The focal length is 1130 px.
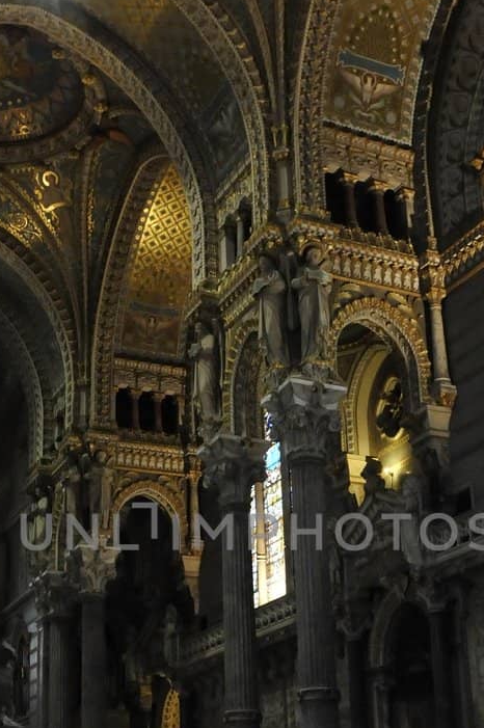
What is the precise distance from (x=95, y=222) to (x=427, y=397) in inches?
375

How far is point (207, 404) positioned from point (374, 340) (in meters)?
4.35

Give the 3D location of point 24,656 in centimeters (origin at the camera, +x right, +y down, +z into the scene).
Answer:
(-542, 725, 2750)

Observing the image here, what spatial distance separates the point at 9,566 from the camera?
99.3 feet

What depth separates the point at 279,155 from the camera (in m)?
18.0

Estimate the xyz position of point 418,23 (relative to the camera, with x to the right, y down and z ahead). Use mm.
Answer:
(2871, -5464, 19389)

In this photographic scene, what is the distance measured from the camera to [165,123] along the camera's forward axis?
20278mm

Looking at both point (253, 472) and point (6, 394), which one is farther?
point (6, 394)

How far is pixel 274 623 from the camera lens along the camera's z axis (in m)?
21.7

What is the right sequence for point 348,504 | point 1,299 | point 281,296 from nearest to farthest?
point 281,296
point 348,504
point 1,299

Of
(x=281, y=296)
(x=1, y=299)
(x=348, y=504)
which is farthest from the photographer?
(x=1, y=299)

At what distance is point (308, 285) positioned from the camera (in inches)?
672

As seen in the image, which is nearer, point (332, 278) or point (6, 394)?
point (332, 278)

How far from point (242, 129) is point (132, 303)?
7.37 meters

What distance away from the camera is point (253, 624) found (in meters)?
17.0

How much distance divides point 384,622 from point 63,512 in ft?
29.5

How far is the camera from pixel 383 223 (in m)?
19.0

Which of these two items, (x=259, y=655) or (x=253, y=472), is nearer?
(x=253, y=472)

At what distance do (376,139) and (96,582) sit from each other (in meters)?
11.0

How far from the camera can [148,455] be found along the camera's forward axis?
82.7 feet

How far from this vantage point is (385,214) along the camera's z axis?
19.3 meters

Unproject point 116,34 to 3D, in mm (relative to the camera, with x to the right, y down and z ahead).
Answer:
(-2107, -5477, 20159)

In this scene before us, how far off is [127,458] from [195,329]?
611 centimetres
